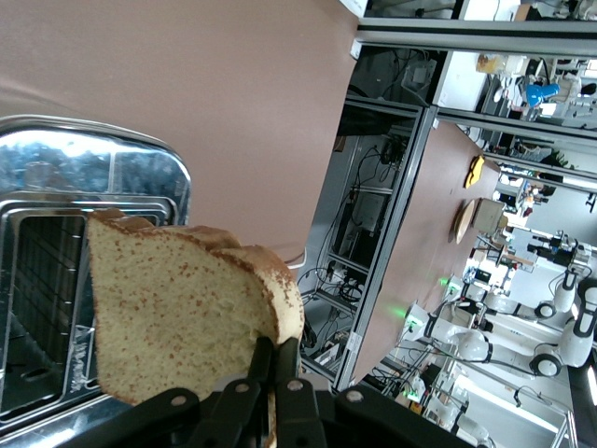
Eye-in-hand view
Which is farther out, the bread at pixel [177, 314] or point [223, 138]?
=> point [223, 138]
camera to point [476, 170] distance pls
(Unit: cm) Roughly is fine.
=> about 206 cm
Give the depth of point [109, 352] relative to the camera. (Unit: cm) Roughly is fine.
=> about 20 cm
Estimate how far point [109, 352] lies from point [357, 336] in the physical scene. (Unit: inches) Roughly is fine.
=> about 52 in
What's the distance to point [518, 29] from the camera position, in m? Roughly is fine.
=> about 0.52 m
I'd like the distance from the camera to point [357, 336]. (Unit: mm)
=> about 1428 mm
